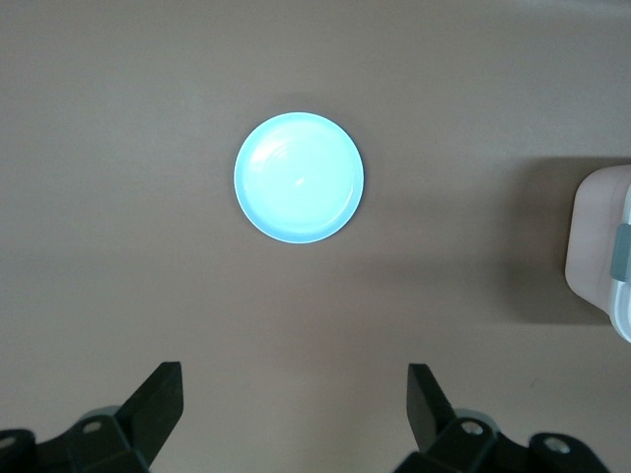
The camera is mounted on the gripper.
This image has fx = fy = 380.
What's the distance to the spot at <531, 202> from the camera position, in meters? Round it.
~0.56 meters.

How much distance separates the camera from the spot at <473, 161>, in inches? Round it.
~22 inches.

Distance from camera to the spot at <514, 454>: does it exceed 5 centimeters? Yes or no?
Yes.

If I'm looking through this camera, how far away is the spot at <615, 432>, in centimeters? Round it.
~63 centimeters.

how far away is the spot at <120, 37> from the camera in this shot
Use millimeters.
~533 millimeters.

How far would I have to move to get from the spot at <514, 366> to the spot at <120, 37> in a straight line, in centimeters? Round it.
~77 centimeters.

